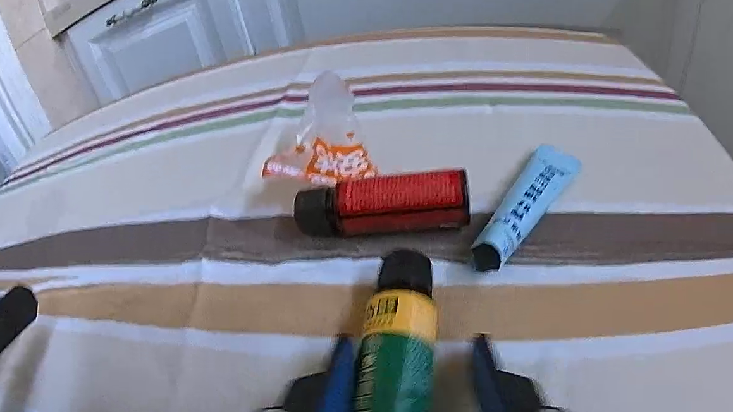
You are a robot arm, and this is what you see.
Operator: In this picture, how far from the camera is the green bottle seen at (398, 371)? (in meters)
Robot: 0.104 meters
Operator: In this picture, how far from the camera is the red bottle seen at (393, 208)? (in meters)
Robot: 0.150 meters
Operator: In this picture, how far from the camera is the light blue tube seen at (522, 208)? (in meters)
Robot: 0.148 meters
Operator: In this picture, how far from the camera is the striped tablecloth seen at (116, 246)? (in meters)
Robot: 0.179 meters
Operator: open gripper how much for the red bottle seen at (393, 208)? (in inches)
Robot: 0.9 inches
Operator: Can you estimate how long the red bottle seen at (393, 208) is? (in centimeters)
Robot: 7.2 centimeters
